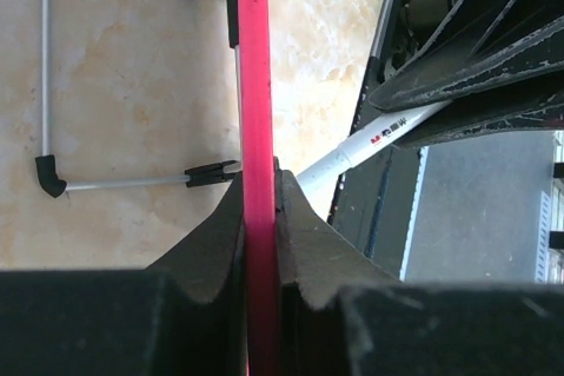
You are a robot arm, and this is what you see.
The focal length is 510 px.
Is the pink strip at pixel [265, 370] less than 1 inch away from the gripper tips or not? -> No
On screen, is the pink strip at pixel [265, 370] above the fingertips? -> No
